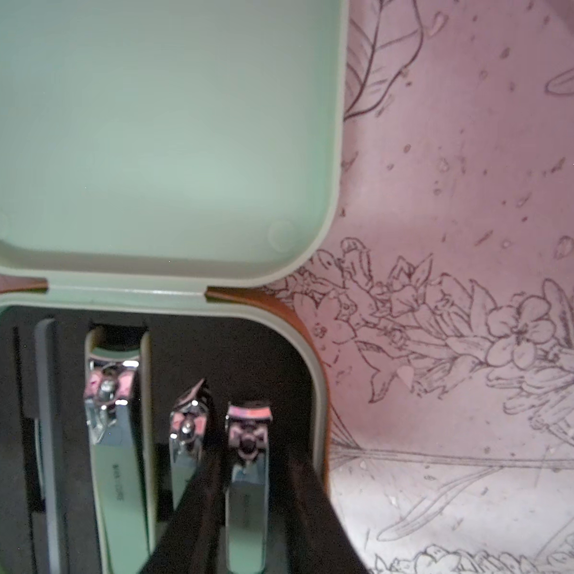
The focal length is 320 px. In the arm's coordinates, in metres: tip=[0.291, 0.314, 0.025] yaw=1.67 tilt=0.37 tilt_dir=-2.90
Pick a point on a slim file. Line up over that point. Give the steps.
Slim file: at (44, 388)
Where the gripper would land: (255, 464)
Error right in the picture ≈ -0.062 m
Error up in the picture ≈ 0.020 m
Picture right, in the arm's axes = (cos(yaw), sin(yaw)) = (cos(1.67), sin(1.67)) = (-0.099, 0.995)
Picture up, in the arm's axes = (-sin(yaw), cos(yaw)) = (-0.995, -0.099)
Move = error right × picture right + error up × picture up = -0.062 × (-0.099, 0.995) + 0.020 × (-0.995, -0.099) = (-0.014, -0.064) m
New position = tip + move = (0.291, 0.314) + (-0.014, -0.064) = (0.277, 0.250) m
Length of the move = √((-0.014)² + (-0.064)²) = 0.066 m
Already lined up (within 0.02 m)? 0.066 ≥ 0.02, so no
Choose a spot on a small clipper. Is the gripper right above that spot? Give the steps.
Small clipper: at (247, 432)
Where the gripper would land: (255, 464)
Error right in the picture ≈ -0.002 m
Error up in the picture ≈ 0.012 m
Picture right, in the arm's axes = (cos(yaw), sin(yaw)) = (cos(1.67), sin(1.67)) = (-0.099, 0.995)
Picture up, in the arm's axes = (-sin(yaw), cos(yaw)) = (-0.995, -0.099)
Move = error right × picture right + error up × picture up = -0.002 × (-0.099, 0.995) + 0.012 × (-0.995, -0.099) = (-0.012, -0.003) m
New position = tip + move = (0.291, 0.314) + (-0.012, -0.003) = (0.279, 0.311) m
Length of the move = √((-0.012)² + (-0.003)²) = 0.012 m
Lined up (within 0.02 m)? 0.012 < 0.02, so yes
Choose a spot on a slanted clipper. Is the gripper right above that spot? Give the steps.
Slanted clipper: at (187, 436)
Where the gripper would land: (255, 464)
Error right in the picture ≈ -0.019 m
Error up in the picture ≈ 0.008 m
Picture right, in the arm's axes = (cos(yaw), sin(yaw)) = (cos(1.67), sin(1.67)) = (-0.099, 0.995)
Picture up, in the arm's axes = (-sin(yaw), cos(yaw)) = (-0.995, -0.099)
Move = error right × picture right + error up × picture up = -0.019 × (-0.099, 0.995) + 0.008 × (-0.995, -0.099) = (-0.006, -0.020) m
New position = tip + move = (0.291, 0.314) + (-0.006, -0.020) = (0.285, 0.294) m
Length of the move = √((-0.006)² + (-0.020)²) = 0.021 m
Lined up (within 0.02 m)? 0.021 ≥ 0.02, so no
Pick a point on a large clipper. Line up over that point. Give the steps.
Large clipper: at (120, 447)
Where the gripper would land: (255, 464)
Error right in the picture ≈ -0.039 m
Error up in the picture ≈ 0.005 m
Picture right, in the arm's axes = (cos(yaw), sin(yaw)) = (cos(1.67), sin(1.67)) = (-0.099, 0.995)
Picture up, in the arm's axes = (-sin(yaw), cos(yaw)) = (-0.995, -0.099)
Move = error right × picture right + error up × picture up = -0.039 × (-0.099, 0.995) + 0.005 × (-0.995, -0.099) = (-0.001, -0.039) m
New position = tip + move = (0.291, 0.314) + (-0.001, -0.039) = (0.290, 0.275) m
Length of the move = √((-0.001)² + (-0.039)²) = 0.039 m
Already lined up (within 0.02 m)? 0.039 ≥ 0.02, so no
